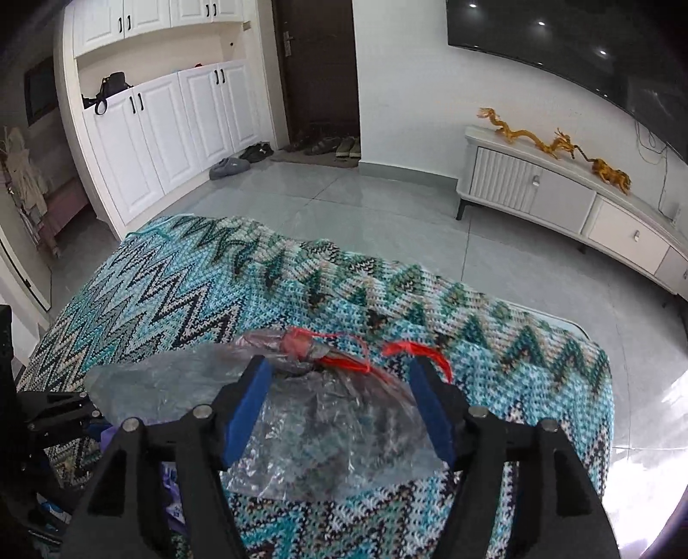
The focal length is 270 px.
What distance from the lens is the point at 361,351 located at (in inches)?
6.12

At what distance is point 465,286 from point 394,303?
65 mm

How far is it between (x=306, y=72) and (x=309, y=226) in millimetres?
1603

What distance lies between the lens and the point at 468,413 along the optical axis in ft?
0.240

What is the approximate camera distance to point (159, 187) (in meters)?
1.370

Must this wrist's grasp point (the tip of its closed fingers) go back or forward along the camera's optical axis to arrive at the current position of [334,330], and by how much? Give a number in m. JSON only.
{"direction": "forward", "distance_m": 0.044}

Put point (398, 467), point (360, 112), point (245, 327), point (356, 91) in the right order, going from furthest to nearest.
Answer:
point (356, 91), point (360, 112), point (245, 327), point (398, 467)

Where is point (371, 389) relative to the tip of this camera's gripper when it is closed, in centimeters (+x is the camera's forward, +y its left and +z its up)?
(1.0, -1.6, -1.9)

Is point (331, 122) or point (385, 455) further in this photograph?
point (331, 122)

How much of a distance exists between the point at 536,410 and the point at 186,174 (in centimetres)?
207.6

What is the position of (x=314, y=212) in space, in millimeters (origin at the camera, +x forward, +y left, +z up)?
(1226, 127, 371)

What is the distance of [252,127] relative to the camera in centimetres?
188.6

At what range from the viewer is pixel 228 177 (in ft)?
5.711

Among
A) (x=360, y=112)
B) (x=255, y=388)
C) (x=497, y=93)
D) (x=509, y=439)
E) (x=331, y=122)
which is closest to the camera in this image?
(x=509, y=439)

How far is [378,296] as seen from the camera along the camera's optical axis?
0.184 metres

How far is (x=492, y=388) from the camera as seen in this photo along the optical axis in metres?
0.134

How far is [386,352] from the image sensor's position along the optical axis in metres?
0.153

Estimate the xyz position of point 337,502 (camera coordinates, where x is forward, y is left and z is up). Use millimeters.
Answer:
(104, 2, -110)

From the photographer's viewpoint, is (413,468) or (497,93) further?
(497,93)

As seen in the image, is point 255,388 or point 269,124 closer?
point 255,388

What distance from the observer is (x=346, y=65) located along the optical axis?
4.765 ft

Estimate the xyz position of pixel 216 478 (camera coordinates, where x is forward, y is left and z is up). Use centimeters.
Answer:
(4.9, 3.2, -4.8)

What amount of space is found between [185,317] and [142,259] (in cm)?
14.7

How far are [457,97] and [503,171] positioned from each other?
0.444 meters

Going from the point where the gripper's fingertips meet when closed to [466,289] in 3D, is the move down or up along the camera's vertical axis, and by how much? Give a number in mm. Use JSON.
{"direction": "up", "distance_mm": 37}

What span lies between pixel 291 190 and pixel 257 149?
888 mm

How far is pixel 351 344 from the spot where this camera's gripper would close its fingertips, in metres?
0.032
